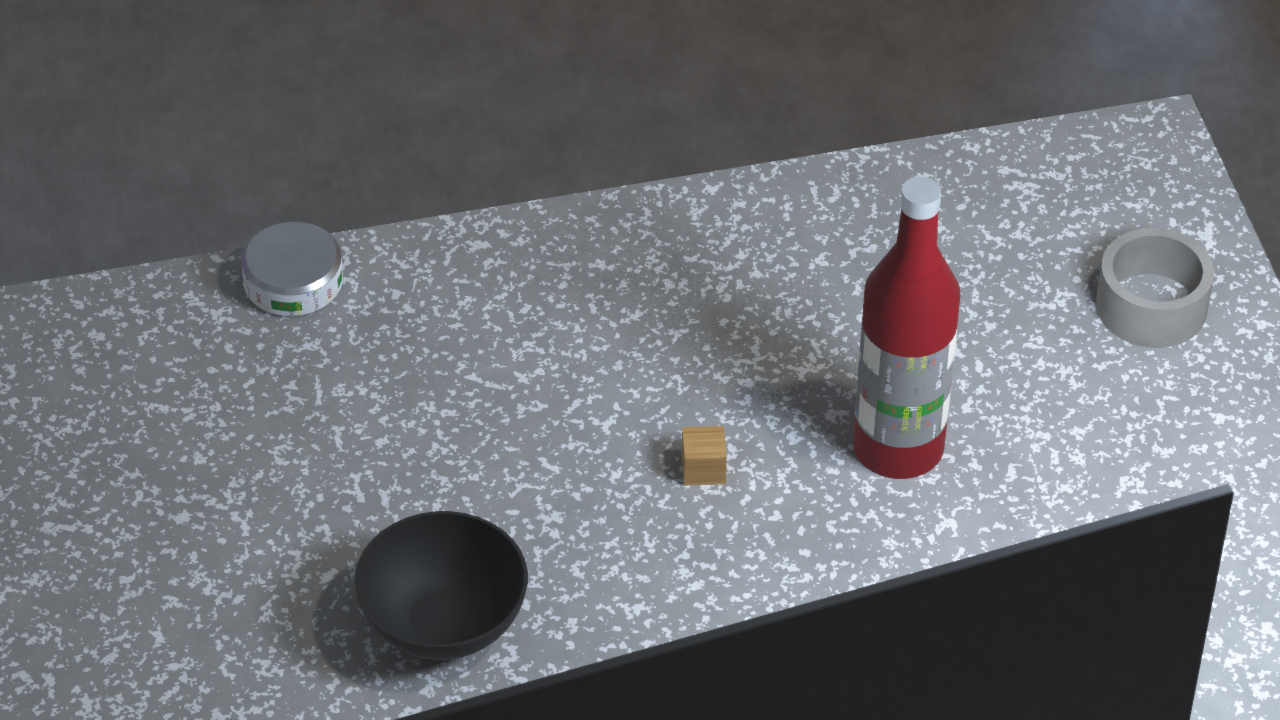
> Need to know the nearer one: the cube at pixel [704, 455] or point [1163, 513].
Point [1163, 513].
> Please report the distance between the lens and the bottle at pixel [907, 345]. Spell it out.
Three hundred four centimetres.
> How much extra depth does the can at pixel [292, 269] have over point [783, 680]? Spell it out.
Seventy-four centimetres.
